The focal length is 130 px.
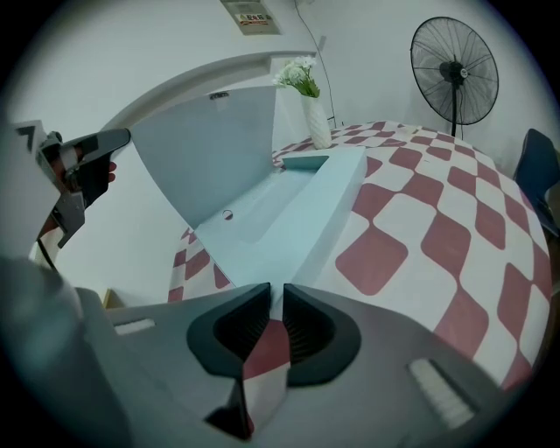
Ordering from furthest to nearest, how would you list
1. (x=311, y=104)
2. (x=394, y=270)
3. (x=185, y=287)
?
(x=311, y=104) → (x=185, y=287) → (x=394, y=270)

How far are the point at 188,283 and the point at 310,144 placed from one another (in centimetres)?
64.8

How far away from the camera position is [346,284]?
0.446 ft

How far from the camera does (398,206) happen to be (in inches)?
6.42

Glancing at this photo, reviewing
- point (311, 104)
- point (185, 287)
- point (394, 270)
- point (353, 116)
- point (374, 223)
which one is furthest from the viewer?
point (353, 116)

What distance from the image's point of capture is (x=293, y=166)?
35.1 cm

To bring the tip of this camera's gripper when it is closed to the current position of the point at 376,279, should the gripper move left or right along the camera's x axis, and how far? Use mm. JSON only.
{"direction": "right", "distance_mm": 119}

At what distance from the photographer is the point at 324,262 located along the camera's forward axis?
0.527ft

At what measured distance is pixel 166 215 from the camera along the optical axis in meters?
0.813

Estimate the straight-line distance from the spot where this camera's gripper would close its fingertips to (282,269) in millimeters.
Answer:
28

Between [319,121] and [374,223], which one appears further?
[319,121]

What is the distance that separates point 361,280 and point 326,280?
42 mm

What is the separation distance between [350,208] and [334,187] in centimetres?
5.4

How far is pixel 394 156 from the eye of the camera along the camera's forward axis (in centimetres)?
23.8

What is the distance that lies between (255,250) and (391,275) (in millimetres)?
161

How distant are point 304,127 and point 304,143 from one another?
847mm

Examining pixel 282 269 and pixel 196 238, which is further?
pixel 196 238

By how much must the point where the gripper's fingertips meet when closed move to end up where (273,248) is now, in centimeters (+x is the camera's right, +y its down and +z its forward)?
(0.2, -2.2, 4.2)

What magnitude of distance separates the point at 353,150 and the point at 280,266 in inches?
9.78

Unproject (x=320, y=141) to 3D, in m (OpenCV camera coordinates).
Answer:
(0.150, -0.278, 0.411)

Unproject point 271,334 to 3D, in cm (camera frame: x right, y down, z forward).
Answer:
(-0.7, 13.5, 12.9)

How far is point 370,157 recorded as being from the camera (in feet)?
0.912

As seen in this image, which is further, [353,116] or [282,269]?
[353,116]

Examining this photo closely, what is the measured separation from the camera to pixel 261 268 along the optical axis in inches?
5.51

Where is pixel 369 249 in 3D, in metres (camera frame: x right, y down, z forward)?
(0.118, 0.037, 0.149)

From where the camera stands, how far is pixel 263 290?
0.097 metres

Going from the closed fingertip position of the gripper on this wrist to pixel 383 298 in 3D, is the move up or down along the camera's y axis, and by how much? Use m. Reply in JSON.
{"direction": "down", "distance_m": 0.029}
